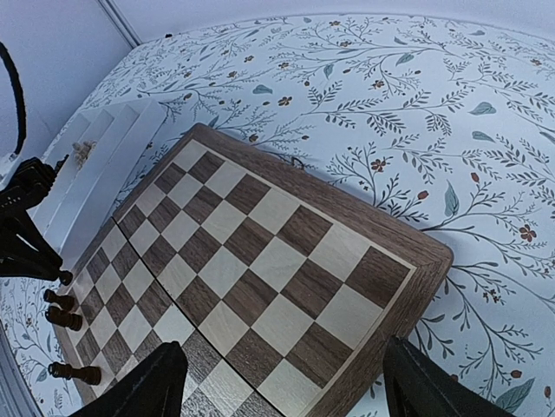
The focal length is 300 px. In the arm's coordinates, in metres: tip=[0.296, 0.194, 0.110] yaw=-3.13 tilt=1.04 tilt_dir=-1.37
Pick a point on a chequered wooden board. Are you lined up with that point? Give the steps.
Chequered wooden board: pixel (217, 262)
Going straight down, the gripper lands at: (324, 364)
Error right in the picture ≈ -0.075 m
Error up in the picture ≈ 0.076 m
Picture right, in the arm's axes = (cos(yaw), sin(yaw)) = (cos(-3.13), sin(-3.13)) = (-1.000, -0.012)
Picture up, in the arm's axes = (-sin(yaw), cos(yaw)) = (0.012, -1.000)
Move = error right · picture right + error up · picture up = -0.075 · (-1.000, -0.012) + 0.076 · (0.012, -1.000) = (0.076, -0.075) m
New position = tip + move = (0.296, 0.194) + (0.076, -0.075) = (0.372, 0.119) m
Distance to move = √(0.076² + (-0.075)²) = 0.107 m
Lined up (within 0.02 m)? 0.107 ≥ 0.02, so no
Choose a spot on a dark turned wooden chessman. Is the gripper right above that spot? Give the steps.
Dark turned wooden chessman: pixel (64, 319)
Going straight down, the gripper lands at: (324, 364)
Error right in the picture ≈ -0.230 m
Error up in the picture ≈ 0.024 m
Picture right, in the arm's axes = (cos(yaw), sin(yaw)) = (cos(-3.13), sin(-3.13)) = (-1.000, -0.012)
Picture up, in the arm's axes = (-sin(yaw), cos(yaw)) = (0.012, -1.000)
Move = error right · picture right + error up · picture up = -0.230 · (-1.000, -0.012) + 0.024 · (0.012, -1.000) = (0.230, -0.021) m
New position = tip + move = (0.296, 0.194) + (0.230, -0.021) = (0.526, 0.173) m
Distance to move = √(0.230² + (-0.021)²) = 0.231 m
Lined up (within 0.02 m)? 0.231 ≥ 0.02, so no
